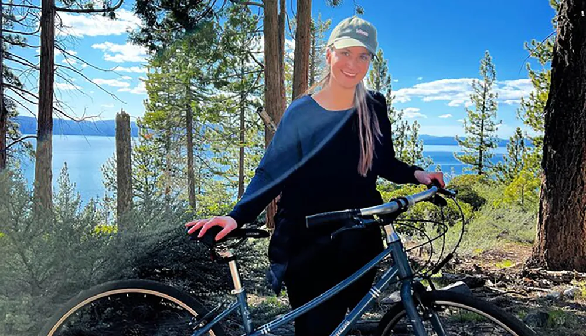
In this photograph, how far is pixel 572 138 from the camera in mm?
3295

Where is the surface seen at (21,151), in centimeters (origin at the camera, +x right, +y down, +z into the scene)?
(-380, -23, 623)

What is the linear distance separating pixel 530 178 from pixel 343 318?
6031 millimetres

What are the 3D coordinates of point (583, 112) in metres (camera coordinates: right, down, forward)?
(2.11, -0.40, 3.23)

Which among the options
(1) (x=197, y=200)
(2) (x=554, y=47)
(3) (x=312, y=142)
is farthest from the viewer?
(1) (x=197, y=200)

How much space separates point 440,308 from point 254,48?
6401mm

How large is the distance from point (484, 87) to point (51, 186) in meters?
16.0

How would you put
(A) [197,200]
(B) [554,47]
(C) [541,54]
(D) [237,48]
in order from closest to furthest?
(B) [554,47], (D) [237,48], (C) [541,54], (A) [197,200]

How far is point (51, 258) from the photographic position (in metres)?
2.31

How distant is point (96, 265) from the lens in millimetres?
2449

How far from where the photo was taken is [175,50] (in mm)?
5207

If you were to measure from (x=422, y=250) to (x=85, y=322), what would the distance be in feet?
10.3

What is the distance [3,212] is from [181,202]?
3.33 feet

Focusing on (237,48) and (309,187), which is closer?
(309,187)

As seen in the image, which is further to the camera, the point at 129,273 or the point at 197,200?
the point at 197,200

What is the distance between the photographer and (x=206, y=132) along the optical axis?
493 inches

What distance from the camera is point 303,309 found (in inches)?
52.5

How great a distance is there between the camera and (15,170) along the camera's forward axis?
8.96 feet

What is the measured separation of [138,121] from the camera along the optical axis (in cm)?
622

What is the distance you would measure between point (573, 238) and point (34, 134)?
566 cm

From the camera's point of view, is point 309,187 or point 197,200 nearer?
point 309,187

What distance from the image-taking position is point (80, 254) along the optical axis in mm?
2357

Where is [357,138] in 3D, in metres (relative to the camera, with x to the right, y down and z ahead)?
(0.21, -0.10, 1.44)
